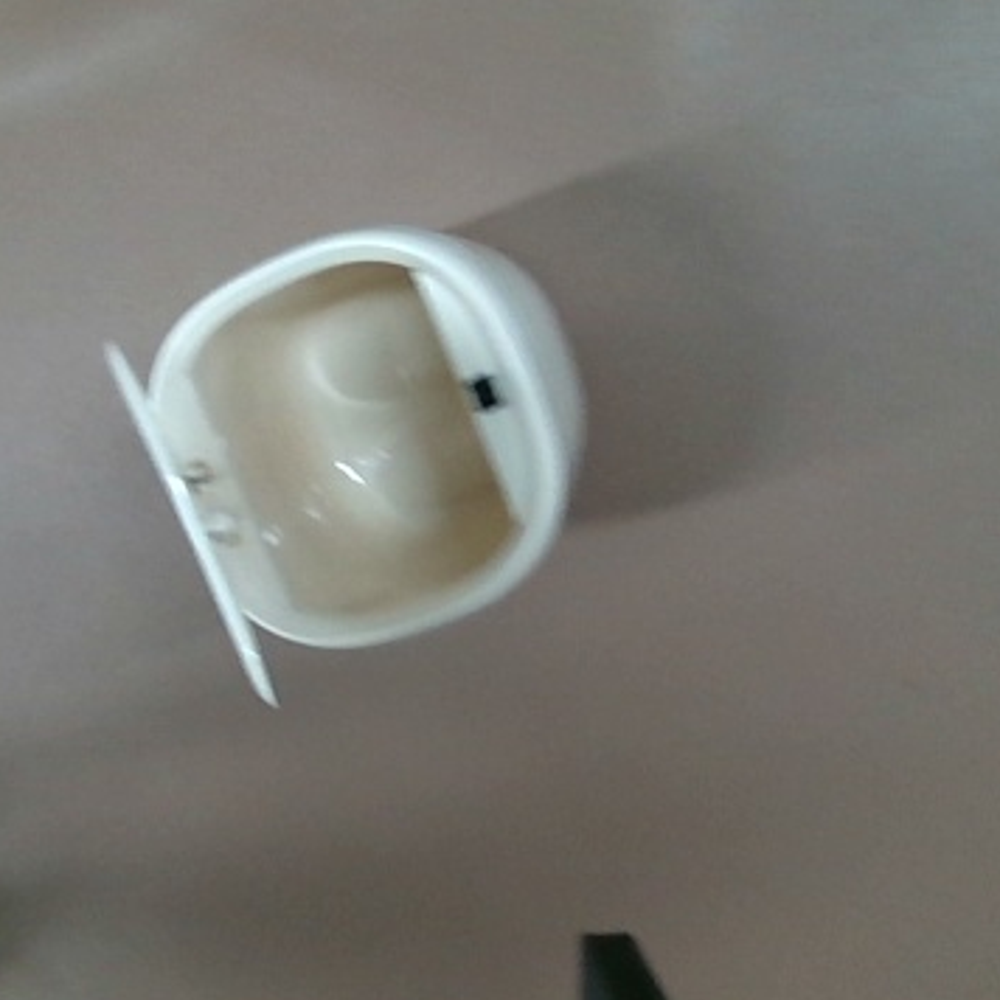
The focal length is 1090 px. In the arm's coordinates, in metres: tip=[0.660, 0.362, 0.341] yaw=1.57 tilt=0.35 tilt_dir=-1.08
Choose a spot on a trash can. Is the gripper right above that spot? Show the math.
Trash can: at (363, 439)
Where the gripper would land: (535, 551)
Error right in the picture ≈ -0.096 m
Error up in the picture ≈ 0.010 m
Picture right, in the arm's axes = (cos(yaw), sin(yaw)) = (cos(1.57), sin(1.57)) = (0.001, 1.000)
Picture up, in the arm's axes = (-sin(yaw), cos(yaw)) = (-1.000, 0.001)
Move = error right × picture right + error up × picture up = -0.096 × (0.001, 1.000) + 0.010 × (-1.000, 0.001) = (-0.010, -0.096) m
New position = tip + move = (0.660, 0.362) + (-0.010, -0.096) = (0.650, 0.266) m
Length of the move = √((-0.010)² + (-0.096)²) = 0.097 m
Lined up (within 0.02 m)? 0.097 ≥ 0.02, so no
